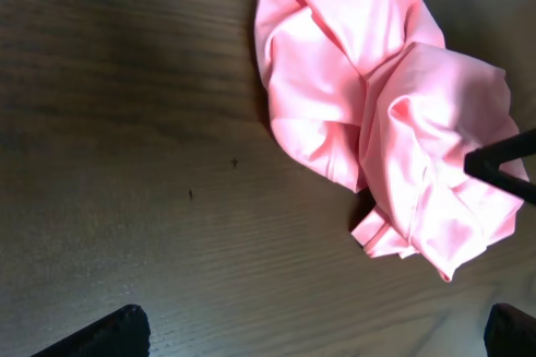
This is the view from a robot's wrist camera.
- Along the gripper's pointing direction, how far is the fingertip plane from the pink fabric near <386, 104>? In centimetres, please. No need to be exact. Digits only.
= 18
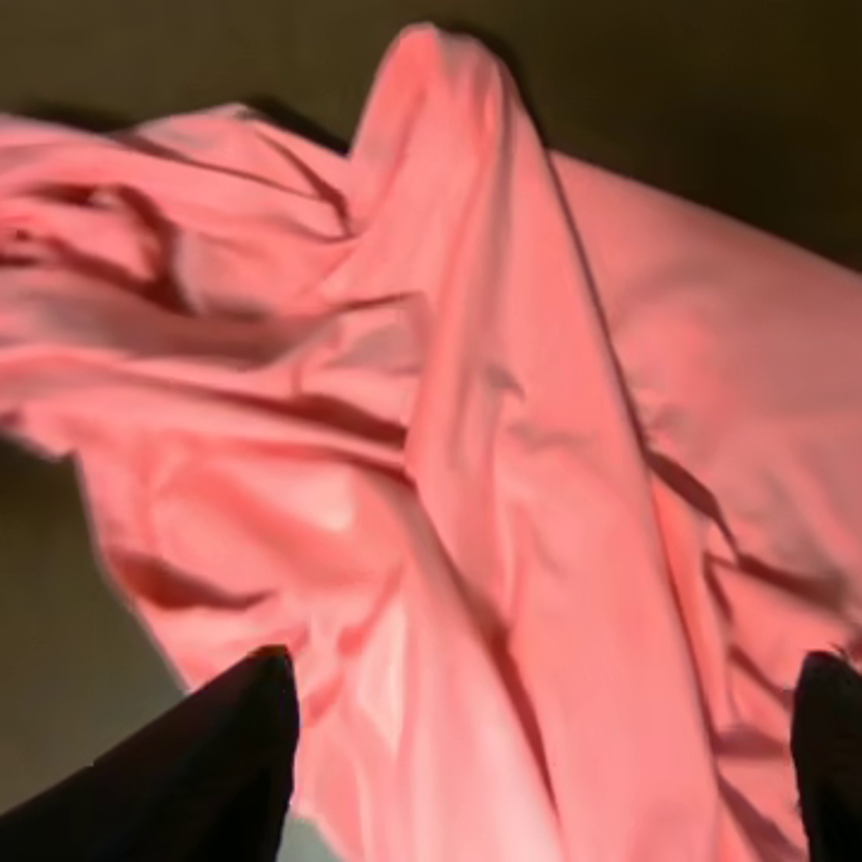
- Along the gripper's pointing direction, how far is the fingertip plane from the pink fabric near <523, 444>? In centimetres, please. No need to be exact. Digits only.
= 23
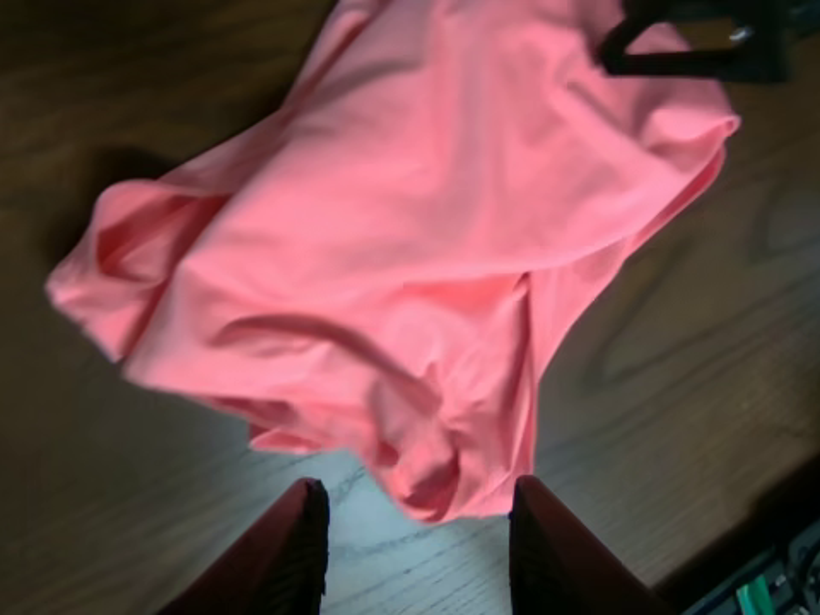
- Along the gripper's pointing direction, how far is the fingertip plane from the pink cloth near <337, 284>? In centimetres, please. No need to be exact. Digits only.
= 16
